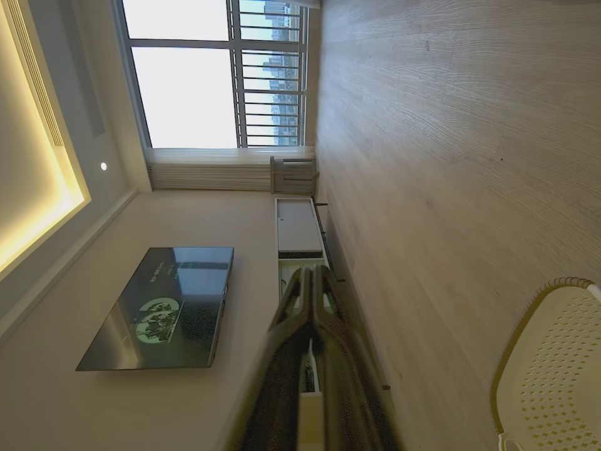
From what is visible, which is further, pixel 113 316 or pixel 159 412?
pixel 113 316

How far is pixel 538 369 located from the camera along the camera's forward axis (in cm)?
43.4

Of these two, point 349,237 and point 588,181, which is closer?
point 588,181

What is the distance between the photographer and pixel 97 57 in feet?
12.17

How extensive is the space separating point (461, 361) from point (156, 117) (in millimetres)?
4690

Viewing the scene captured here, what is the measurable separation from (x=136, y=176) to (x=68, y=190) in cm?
101.2

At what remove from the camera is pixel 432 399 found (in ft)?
3.39

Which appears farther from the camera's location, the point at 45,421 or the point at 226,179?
the point at 226,179

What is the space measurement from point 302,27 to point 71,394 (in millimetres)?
4077

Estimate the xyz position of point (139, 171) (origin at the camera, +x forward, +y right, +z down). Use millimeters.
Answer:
(4195, -2139, -717)

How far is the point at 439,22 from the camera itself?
0.91 metres

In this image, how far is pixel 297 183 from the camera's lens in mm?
3827

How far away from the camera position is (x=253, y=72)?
13.243ft

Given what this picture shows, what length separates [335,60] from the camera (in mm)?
2554

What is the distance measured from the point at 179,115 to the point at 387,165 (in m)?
3.80

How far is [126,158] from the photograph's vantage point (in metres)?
4.14

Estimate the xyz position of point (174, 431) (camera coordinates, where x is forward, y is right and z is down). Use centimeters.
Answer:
(155.0, -62.8, 103.0)

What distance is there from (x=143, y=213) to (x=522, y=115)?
3765 mm

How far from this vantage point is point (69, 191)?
327.8 centimetres

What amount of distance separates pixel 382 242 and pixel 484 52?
94.0 centimetres

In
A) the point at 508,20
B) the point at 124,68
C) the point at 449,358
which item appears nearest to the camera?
the point at 508,20

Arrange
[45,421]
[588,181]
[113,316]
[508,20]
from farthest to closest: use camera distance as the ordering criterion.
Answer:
[113,316], [45,421], [508,20], [588,181]

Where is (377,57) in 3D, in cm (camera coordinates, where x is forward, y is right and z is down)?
(151.7, 37.8, -82.4)
